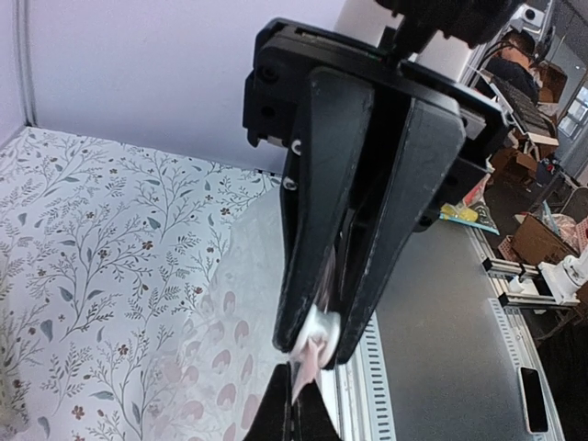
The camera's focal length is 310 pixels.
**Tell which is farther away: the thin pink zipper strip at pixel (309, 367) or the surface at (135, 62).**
The surface at (135, 62) is deeper.

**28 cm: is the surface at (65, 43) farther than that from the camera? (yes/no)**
Yes

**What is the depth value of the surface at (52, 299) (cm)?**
It's about 34.4 cm away.

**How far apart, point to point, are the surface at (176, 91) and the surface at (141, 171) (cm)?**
The distance is about 19.1 cm.

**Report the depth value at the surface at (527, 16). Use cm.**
Somewhere near 44.4 cm.

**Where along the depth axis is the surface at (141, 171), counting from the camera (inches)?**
Roughly 23.0 in from the viewpoint.

